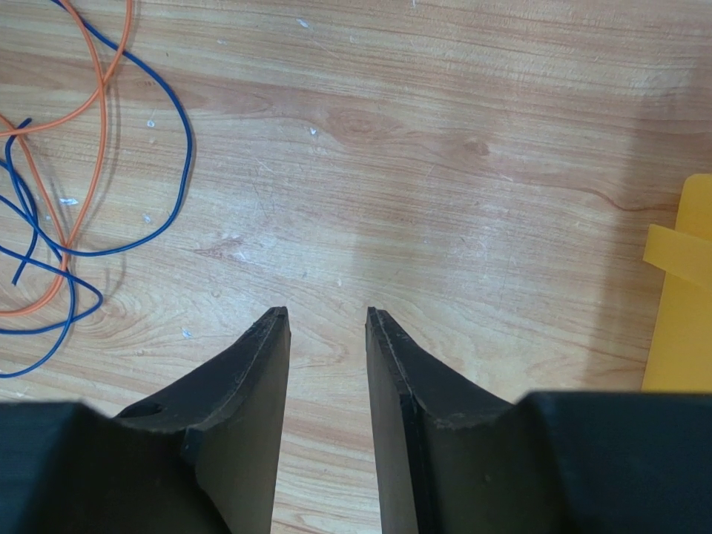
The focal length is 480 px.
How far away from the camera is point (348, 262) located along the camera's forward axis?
201mm

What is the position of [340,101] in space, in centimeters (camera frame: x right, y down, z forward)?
(-0.6, -6.5, 18.6)

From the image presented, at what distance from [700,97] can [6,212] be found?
0.287 m

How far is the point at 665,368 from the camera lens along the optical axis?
181 mm

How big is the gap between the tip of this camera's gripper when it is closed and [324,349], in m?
0.065

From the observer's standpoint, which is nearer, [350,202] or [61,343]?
[350,202]

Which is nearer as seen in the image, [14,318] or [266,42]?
[266,42]

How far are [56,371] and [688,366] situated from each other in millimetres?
268

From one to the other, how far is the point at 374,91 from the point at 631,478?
17.3 centimetres

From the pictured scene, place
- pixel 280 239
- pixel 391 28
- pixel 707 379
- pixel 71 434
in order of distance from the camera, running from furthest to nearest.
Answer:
pixel 280 239 > pixel 391 28 > pixel 707 379 > pixel 71 434

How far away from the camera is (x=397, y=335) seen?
118 millimetres

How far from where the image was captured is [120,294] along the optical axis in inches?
8.43

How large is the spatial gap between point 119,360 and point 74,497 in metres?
0.215

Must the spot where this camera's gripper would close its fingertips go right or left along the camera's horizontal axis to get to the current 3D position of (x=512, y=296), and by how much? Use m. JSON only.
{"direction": "right", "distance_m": 0.073}

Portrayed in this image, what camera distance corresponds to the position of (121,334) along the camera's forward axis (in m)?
0.219

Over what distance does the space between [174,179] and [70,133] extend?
0.050 metres

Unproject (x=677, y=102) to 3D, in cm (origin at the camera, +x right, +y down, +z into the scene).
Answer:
(11.5, -5.9, 17.6)

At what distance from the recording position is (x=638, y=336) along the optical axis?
198 millimetres

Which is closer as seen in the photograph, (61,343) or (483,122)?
(483,122)

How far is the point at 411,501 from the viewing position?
6.2 cm

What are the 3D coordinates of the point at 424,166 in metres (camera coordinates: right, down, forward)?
(0.027, -0.039, 0.189)

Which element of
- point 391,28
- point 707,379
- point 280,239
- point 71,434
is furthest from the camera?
point 280,239

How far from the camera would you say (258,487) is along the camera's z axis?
0.083 meters

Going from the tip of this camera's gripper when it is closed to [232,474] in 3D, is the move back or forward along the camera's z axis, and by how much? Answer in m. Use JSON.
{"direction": "back", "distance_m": 0.086}

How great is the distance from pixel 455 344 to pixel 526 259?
0.046 m

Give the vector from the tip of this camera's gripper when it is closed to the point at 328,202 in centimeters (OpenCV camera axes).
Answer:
(-0.2, -4.3, 4.6)

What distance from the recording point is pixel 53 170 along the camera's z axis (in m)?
0.203
